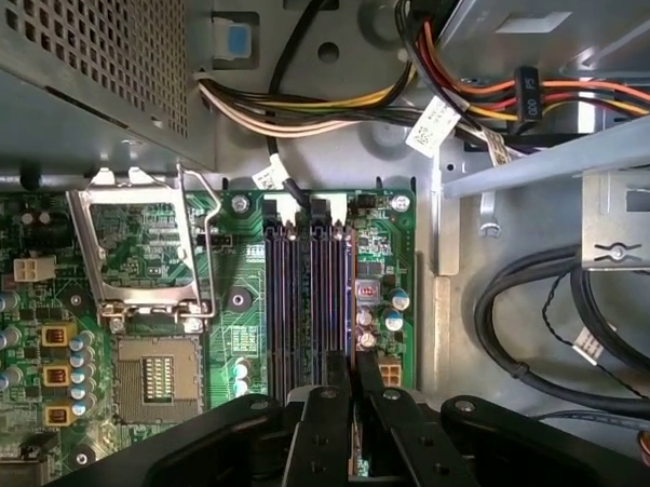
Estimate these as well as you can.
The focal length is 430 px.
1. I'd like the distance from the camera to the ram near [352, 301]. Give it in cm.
18.8 cm.
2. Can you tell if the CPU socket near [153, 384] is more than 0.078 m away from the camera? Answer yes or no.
Yes.
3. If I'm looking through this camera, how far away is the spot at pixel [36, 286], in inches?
7.5 in.
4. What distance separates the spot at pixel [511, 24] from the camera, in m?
0.132 m.
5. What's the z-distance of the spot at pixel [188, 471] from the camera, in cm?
8.8 cm.
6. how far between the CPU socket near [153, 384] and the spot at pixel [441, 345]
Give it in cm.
13.7 cm.
